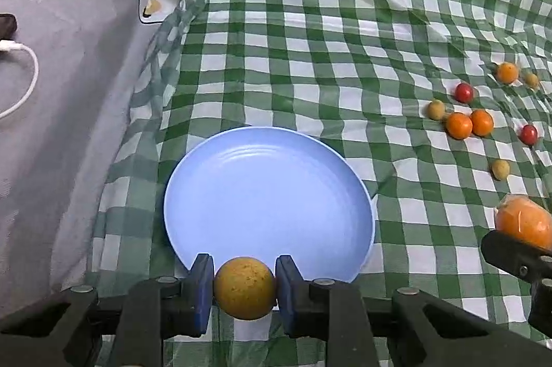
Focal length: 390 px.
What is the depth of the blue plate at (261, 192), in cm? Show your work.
Physical size ≈ 19.7 cm
Opposite edges: (166, 191), (372, 211)
Apparent size = √((372 − 166)² + (211 − 191)²) = 207 px
Depth = focal length × physical size / apparent size = 390 × 19.7 / 207 = 37.1 cm
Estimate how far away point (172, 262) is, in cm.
32.2
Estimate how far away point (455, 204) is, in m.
0.400
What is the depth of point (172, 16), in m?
0.510
